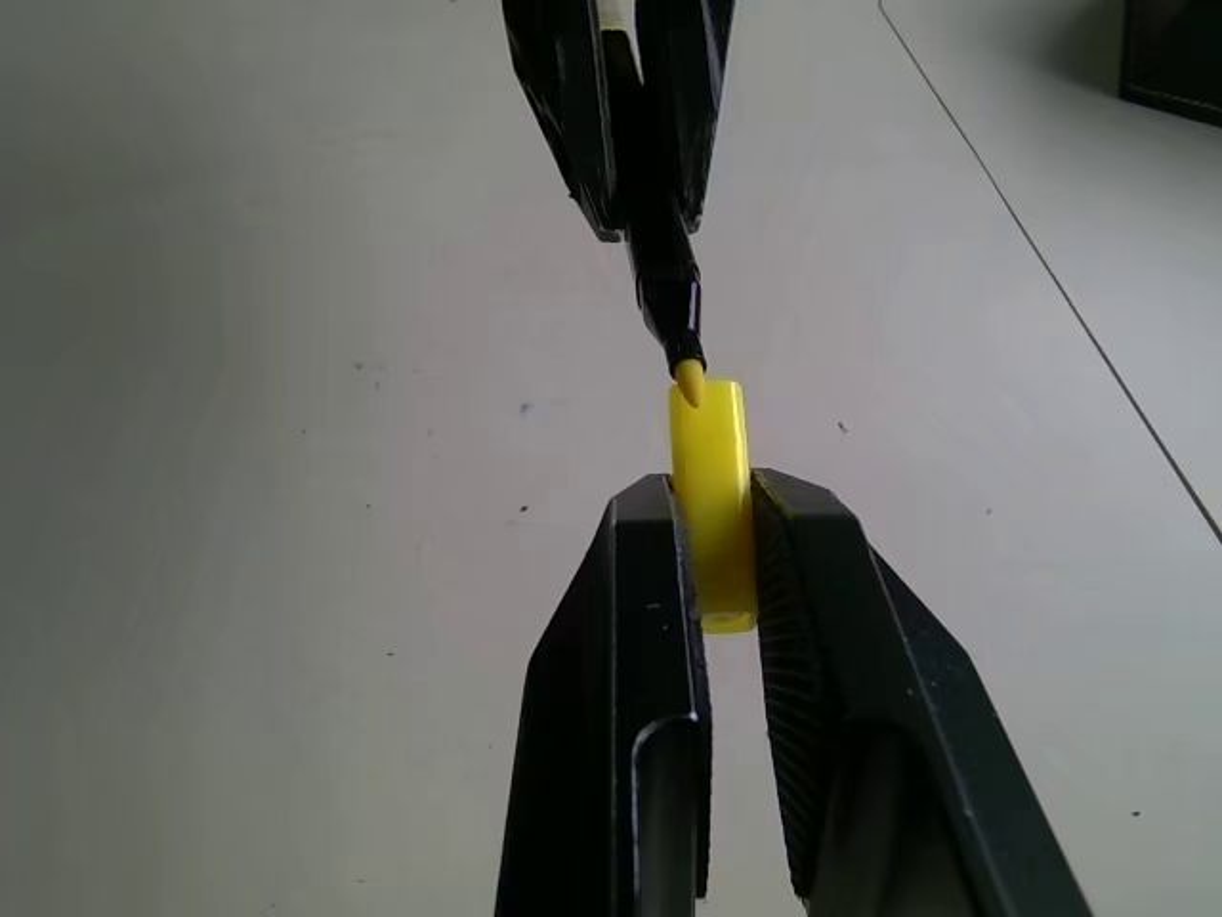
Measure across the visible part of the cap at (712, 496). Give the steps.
True size ≈ 3.2 cm
Opposite edges: (706, 381), (721, 632)
Size in the image = √((721 − 706)² + (632 − 381)²) = 251 px
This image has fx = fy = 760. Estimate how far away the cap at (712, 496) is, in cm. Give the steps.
Distance from the camera = focal length × true size ÷ size in the image = 760 × 3.2 ÷ 251 = 9.7 cm
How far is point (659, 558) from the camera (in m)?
0.07
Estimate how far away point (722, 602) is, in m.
0.09
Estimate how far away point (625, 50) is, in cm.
12.1
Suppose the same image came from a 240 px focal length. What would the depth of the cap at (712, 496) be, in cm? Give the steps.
Distance from the camera = focal length × true size ÷ size in the image = 240 × 3.2 ÷ 251 = 3.1 cm
